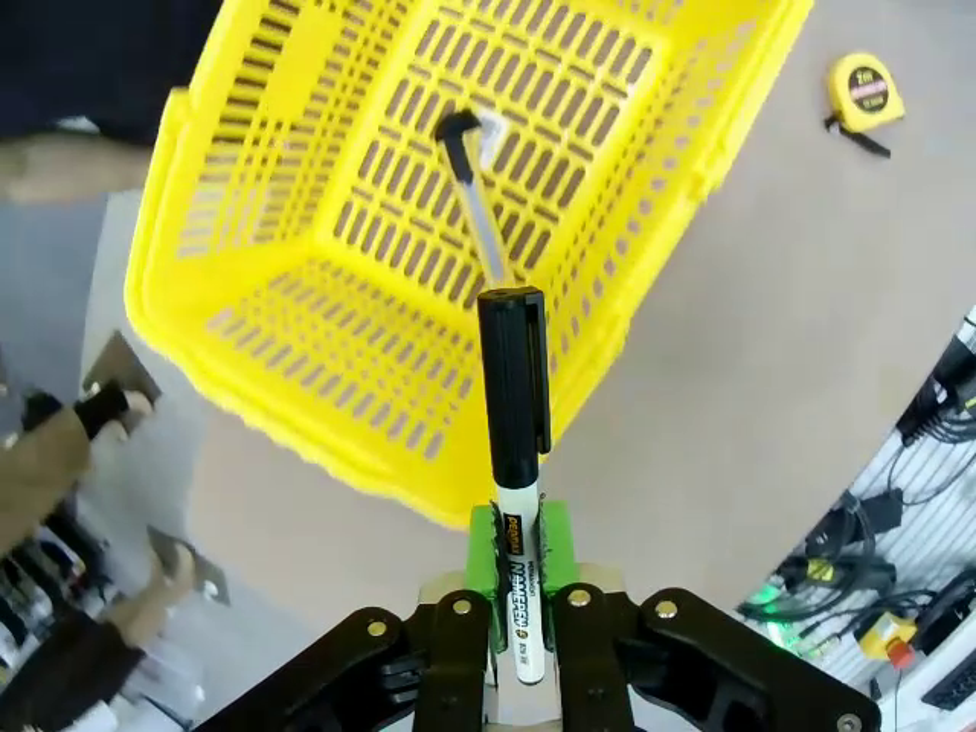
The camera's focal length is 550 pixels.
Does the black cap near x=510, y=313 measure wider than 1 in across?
no
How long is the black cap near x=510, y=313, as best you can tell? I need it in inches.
about 1.9 in
